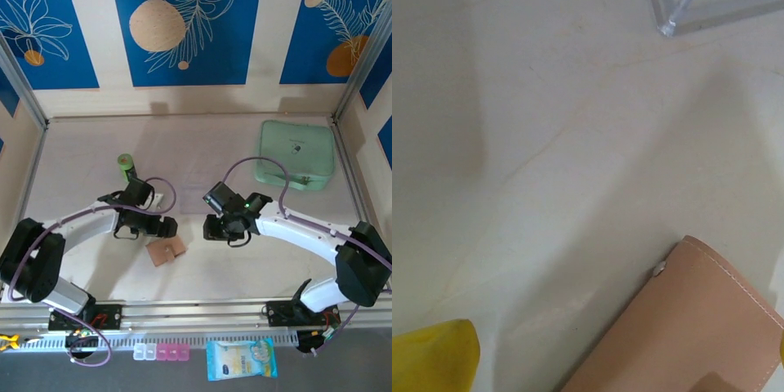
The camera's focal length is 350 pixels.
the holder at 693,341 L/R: right
